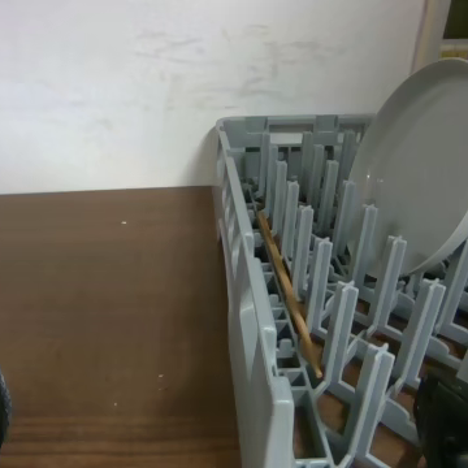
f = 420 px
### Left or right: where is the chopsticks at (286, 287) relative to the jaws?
right

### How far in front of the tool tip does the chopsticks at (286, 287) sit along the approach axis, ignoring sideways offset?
approx. 9.6 inches

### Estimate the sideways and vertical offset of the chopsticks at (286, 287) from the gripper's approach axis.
2.7 inches to the right / 5.0 inches down

